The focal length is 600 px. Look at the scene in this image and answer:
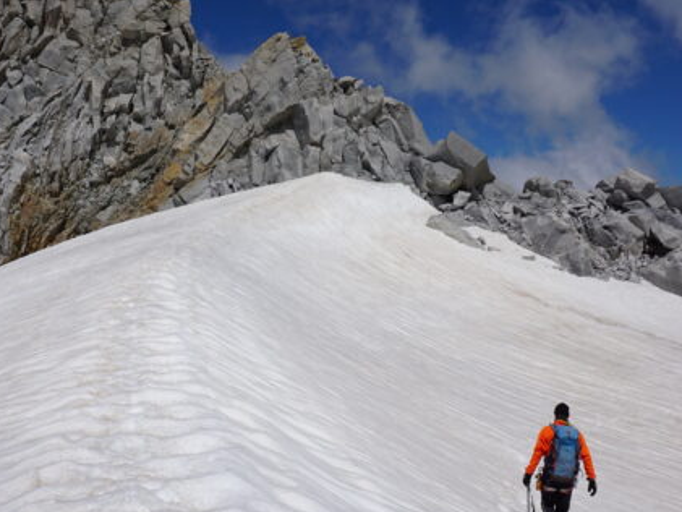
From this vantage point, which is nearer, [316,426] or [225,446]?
[225,446]

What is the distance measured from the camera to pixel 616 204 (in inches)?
1286

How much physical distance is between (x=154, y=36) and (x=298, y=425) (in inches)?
1676

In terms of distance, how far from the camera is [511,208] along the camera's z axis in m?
32.3

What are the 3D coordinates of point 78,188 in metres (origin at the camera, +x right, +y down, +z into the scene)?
(-16.66, -4.26, 36.72)

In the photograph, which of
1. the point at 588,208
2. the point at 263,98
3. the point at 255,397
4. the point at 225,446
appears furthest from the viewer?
the point at 263,98

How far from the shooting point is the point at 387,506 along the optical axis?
201 inches

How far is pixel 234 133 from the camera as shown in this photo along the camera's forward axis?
3833 cm

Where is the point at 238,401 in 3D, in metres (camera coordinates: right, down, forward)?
(-0.97, 1.35, 5.63)

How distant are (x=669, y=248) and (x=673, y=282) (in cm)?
365

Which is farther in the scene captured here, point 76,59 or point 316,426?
point 76,59

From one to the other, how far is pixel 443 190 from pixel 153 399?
30642mm

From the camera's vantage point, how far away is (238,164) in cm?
3714

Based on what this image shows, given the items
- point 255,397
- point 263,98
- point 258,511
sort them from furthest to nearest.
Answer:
point 263,98 > point 255,397 > point 258,511

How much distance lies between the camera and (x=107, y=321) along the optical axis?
24.4 ft

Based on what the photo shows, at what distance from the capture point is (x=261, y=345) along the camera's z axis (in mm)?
8057

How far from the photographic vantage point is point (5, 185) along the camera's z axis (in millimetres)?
34722

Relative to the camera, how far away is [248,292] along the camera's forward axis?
1075cm

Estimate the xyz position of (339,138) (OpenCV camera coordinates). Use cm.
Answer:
(-17, -718, 3647)

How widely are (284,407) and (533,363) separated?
11.0m

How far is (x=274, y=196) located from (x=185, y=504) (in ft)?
63.0

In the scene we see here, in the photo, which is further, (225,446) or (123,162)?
(123,162)

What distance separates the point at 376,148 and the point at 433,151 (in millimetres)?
3375
